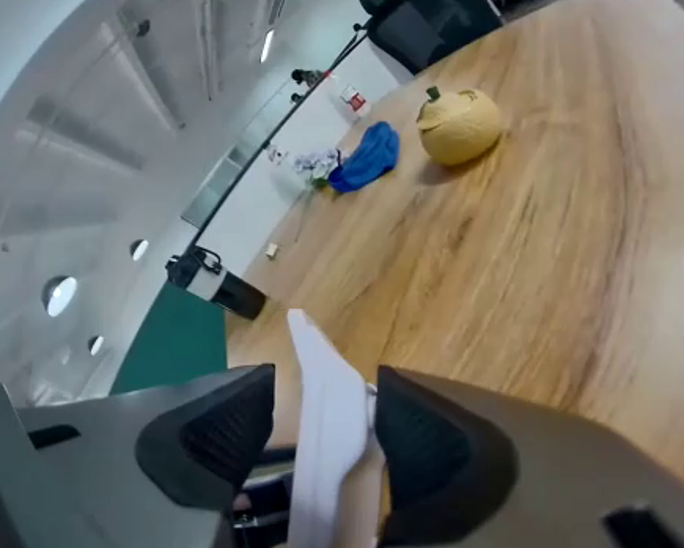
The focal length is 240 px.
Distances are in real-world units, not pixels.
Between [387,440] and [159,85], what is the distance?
4.952m

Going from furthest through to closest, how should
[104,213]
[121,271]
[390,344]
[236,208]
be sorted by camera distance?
[121,271]
[104,213]
[236,208]
[390,344]

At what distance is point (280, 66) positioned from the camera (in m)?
4.446

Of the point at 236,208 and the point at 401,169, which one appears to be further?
the point at 236,208

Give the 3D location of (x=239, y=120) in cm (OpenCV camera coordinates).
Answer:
(-229.5, -347.2, 441.6)

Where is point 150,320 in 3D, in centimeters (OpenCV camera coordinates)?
(-68.9, 18.3, 70.1)

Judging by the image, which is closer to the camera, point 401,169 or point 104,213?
point 401,169

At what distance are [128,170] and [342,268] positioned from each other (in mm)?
5761

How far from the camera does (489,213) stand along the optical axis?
0.643ft

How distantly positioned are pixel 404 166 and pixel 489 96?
174 mm

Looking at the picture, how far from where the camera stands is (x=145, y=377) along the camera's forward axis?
698mm

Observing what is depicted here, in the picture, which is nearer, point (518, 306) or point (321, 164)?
point (518, 306)

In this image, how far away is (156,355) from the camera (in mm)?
719

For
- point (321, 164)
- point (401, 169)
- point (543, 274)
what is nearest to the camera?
point (543, 274)

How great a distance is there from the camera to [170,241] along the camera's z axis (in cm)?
452.5

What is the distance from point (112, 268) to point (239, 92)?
498.9 cm

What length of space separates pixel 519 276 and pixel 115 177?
577.5cm

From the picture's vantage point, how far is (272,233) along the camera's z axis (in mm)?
811

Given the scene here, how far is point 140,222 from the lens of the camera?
4045 millimetres

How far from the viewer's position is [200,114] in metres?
3.977

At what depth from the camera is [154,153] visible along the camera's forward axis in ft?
12.436

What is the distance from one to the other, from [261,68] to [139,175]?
3793 millimetres

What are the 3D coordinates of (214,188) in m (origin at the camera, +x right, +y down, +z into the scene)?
(-2.939, -1.959, 4.777)
